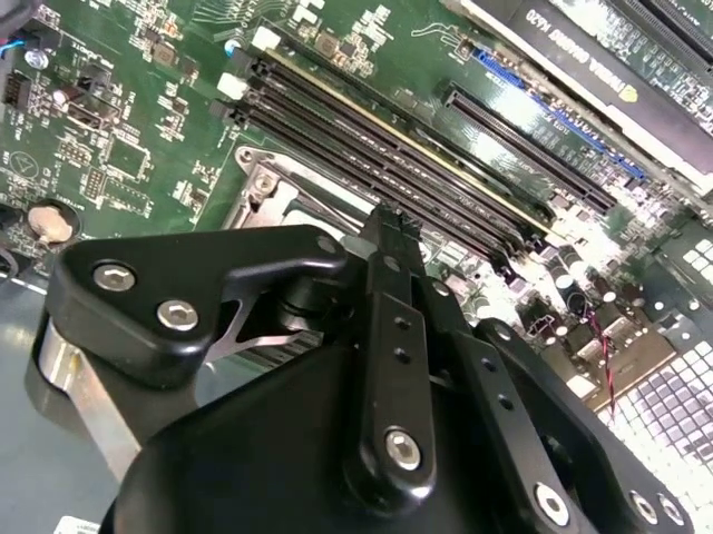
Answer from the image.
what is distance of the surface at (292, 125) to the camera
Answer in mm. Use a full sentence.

The surface at (292, 125) has a depth from the camera of 184 millimeters.

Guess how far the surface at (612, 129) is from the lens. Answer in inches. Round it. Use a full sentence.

The z-distance from the camera to the surface at (612, 129) is 5 inches.

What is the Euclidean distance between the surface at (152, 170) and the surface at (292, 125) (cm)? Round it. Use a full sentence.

The actual distance between the surface at (152, 170) and the surface at (292, 125) is close to 7 centimeters.

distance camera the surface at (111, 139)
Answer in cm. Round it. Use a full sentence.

The z-distance from the camera to the surface at (111, 139) is 19 centimeters.

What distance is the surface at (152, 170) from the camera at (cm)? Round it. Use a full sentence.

The surface at (152, 170) lies at roughly 20 centimeters from the camera.

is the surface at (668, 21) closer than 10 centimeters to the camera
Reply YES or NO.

NO

